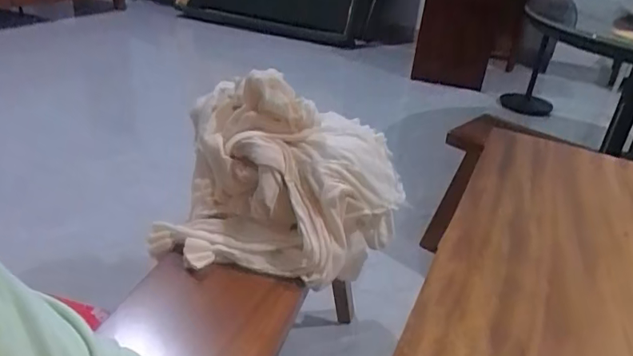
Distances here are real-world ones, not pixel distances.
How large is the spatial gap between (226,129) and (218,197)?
148mm

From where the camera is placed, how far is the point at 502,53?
8.327ft

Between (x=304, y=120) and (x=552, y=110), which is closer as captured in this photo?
(x=304, y=120)

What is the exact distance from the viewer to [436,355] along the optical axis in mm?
427

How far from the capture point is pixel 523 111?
2.641 m

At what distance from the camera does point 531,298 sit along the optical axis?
516 millimetres

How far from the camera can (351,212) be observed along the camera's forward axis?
0.995 meters

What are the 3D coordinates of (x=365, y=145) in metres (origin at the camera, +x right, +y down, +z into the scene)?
(0.107, -0.071, 1.088)

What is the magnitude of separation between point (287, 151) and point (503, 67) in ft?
6.388

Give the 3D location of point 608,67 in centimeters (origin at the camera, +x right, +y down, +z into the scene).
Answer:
(148.9, -56.4, 254.3)

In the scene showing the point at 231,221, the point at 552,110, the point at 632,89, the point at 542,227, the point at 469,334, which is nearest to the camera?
the point at 469,334

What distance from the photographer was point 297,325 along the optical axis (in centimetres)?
140.7

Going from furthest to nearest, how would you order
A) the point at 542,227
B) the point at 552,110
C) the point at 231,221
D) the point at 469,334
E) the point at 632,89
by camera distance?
the point at 552,110 → the point at 632,89 → the point at 231,221 → the point at 542,227 → the point at 469,334

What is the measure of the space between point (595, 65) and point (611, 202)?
2.192m

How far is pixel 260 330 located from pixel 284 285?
0.457 ft

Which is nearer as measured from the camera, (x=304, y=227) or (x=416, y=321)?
(x=416, y=321)

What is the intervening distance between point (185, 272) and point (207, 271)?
1.60 inches

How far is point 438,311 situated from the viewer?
1.557ft

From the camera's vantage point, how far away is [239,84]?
1055mm

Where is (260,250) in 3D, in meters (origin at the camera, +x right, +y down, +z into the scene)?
(-0.109, 0.139, 0.962)

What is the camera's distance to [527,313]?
49.4 centimetres

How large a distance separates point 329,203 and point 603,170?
46.1 cm
